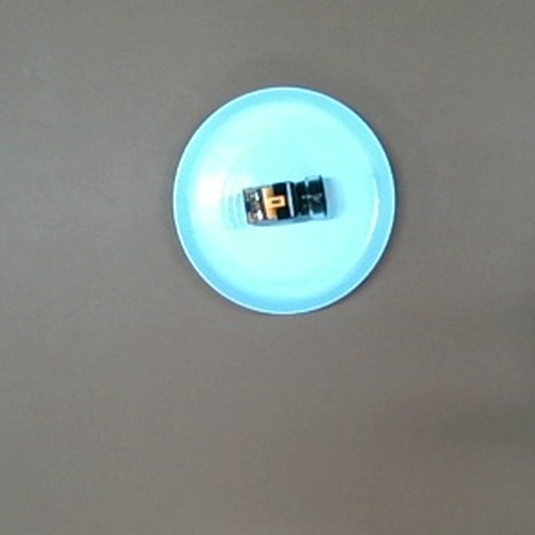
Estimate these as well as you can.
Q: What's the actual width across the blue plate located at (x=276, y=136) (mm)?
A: 184 millimetres
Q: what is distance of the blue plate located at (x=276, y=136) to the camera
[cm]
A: 58.9 centimetres
